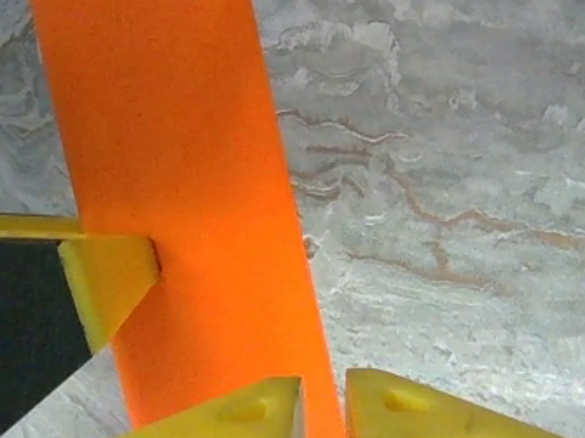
For this image, determine the depth of pixel column 98, row 14. Answer: 9.1 in
Pixel column 102, row 219 vs pixel column 468, row 231, which is nearer the lens? Answer: Pixel column 468, row 231
Please determine whether pixel column 456, row 302 is closer to the camera than pixel column 51, row 341. Answer: Yes
What's the depth of pixel column 430, row 252 in this frame? Answer: 6.9 in
Is pixel column 46, row 379 less than 4 in out from the lens? Answer: No
